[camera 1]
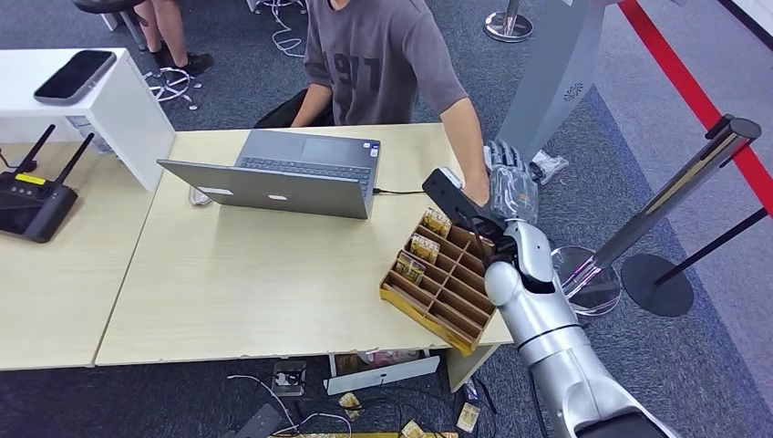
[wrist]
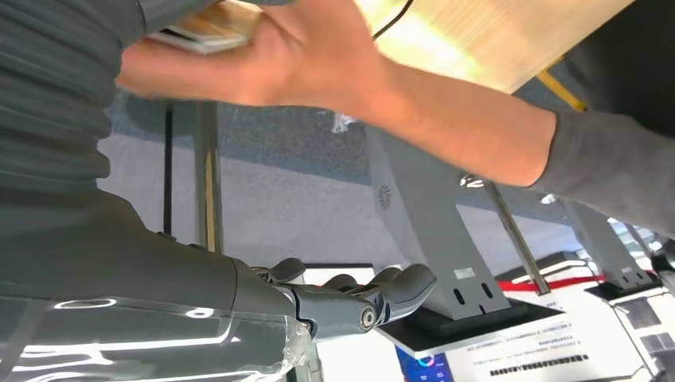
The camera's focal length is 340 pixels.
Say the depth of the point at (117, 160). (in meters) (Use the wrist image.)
1.53
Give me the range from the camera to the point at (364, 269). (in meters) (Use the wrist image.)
4.20
